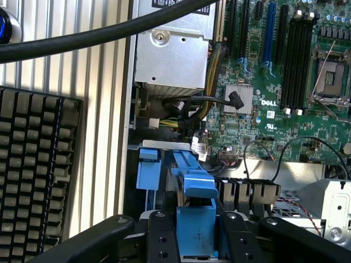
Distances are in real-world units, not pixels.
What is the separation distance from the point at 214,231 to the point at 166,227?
35mm

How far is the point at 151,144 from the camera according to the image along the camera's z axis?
0.208m

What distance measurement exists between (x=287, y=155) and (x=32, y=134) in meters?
0.388

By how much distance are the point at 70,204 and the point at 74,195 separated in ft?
0.046

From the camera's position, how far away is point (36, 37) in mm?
329

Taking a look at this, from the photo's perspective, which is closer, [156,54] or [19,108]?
[156,54]

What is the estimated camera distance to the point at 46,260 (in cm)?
7.3

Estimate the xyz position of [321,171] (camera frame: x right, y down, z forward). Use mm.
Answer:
(256, 71, 395)

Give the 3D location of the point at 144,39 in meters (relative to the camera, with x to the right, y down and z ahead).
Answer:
(-0.026, -0.077, 0.191)

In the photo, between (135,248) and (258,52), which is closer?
(135,248)

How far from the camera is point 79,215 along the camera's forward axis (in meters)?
0.352

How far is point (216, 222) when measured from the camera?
0.396 feet

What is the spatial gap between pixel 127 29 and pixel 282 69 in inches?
12.13

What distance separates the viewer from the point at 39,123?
30.8 centimetres

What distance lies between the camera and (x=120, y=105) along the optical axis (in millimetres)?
195

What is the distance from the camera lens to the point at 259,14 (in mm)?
347

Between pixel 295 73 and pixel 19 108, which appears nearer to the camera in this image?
pixel 19 108
